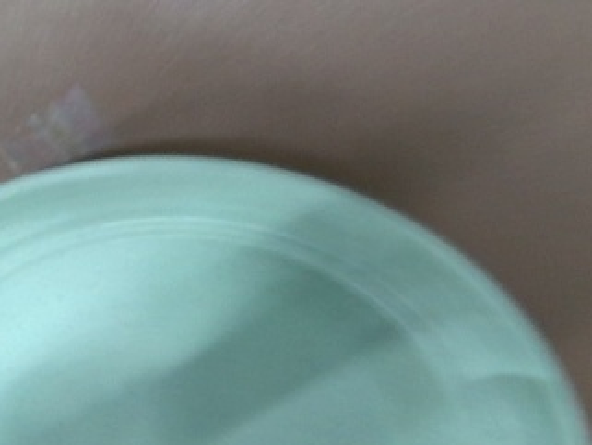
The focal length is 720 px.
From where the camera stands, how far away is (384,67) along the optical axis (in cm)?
17.1

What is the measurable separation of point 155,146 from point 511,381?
0.327ft

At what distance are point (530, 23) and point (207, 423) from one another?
0.404 feet

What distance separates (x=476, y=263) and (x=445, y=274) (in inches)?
1.14

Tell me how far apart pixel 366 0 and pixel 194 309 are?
8.2 centimetres

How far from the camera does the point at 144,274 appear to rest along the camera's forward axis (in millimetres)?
168

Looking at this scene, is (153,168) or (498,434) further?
(498,434)

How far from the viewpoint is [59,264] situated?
0.163 meters

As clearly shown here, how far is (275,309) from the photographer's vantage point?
0.572 ft

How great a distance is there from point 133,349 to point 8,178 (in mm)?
52

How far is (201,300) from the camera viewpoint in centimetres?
17.2

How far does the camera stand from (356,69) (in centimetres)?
17.0

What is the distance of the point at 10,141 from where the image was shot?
16.4 centimetres

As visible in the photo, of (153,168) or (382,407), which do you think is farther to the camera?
(382,407)

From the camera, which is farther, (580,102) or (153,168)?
(580,102)

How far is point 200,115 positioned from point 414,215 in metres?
0.057

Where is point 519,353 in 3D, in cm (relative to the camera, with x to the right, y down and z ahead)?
(5.0, 3.0, 16.4)

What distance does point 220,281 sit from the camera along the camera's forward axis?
0.171m

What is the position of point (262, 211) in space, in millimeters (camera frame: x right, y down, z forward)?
(-7, -2, 156)

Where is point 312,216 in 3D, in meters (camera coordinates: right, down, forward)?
(0.003, -0.001, 0.156)

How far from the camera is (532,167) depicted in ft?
0.590
